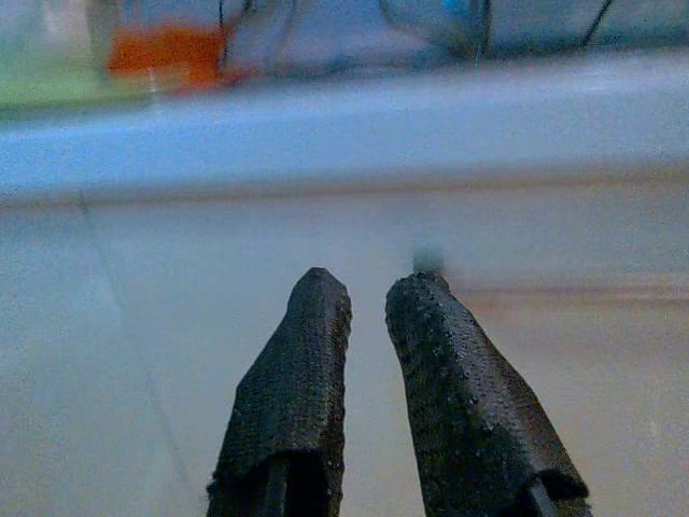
[request] closer one? the spot at pixel (52, 37) / the spot at pixel (345, 208)
[reply] the spot at pixel (345, 208)
[request] Say the depth of the spot at pixel (250, 253). No need to be exact.
[reply] 10 inches
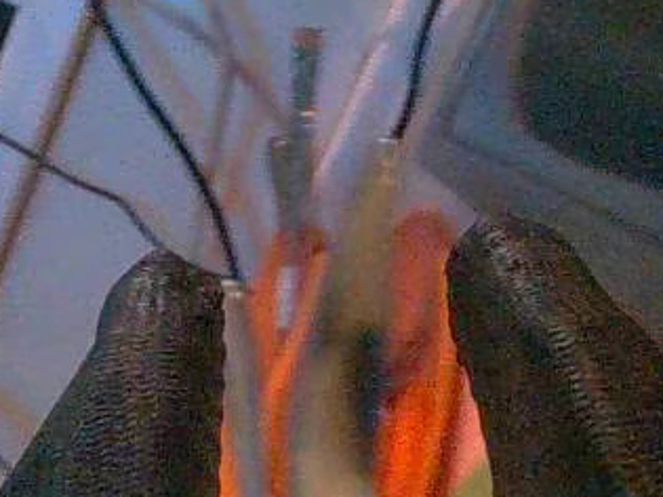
[request] closer one? the spot at pixel (455, 209) / the spot at pixel (83, 215)
[reply] the spot at pixel (455, 209)
[request] Say the depth of the spot at pixel (167, 291). No need to be exact.
[reply] 3 inches
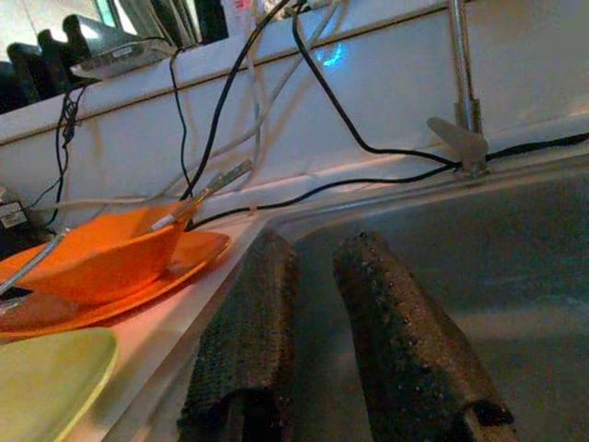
[request] closer one? the spot at pixel (11, 381) / the spot at pixel (206, 220)
[reply] the spot at pixel (11, 381)
[request] Say the depth of the spot at pixel (446, 81). No need to be exact.
[reply] 17 inches
